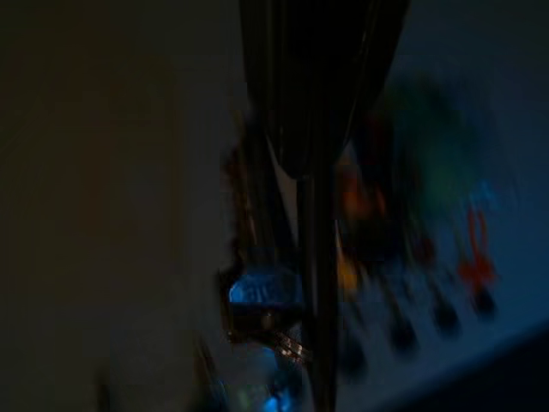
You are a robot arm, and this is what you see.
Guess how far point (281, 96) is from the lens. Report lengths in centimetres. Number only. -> 7.1
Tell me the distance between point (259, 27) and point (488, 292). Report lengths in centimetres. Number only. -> 26.7
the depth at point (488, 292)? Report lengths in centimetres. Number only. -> 25.4
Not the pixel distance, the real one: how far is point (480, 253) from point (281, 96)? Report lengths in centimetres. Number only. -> 24.7
